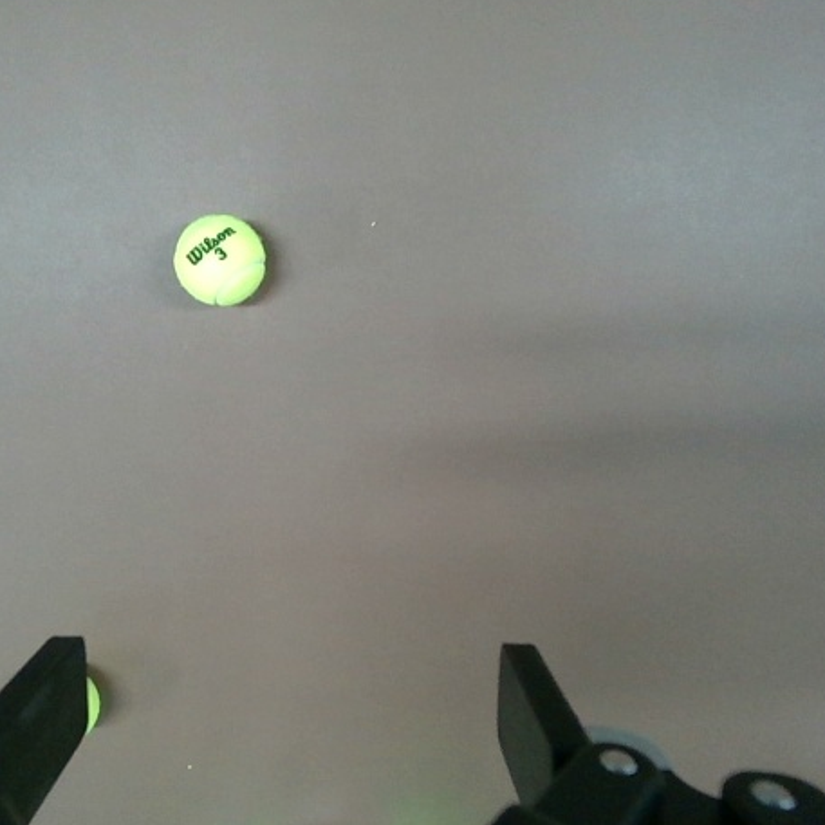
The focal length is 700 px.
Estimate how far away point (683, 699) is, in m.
0.65
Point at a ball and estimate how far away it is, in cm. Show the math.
Position in the image: (222, 262)
Edges: (174, 260), (268, 260)
Size in the image = 268 - 174 = 94 px
True size ~ 7.0 cm
Distance from the camera = focal length * true size / size in the image = 700 * 7.0 / 94 = 52.1 cm
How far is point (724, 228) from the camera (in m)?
0.56
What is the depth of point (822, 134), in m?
0.55
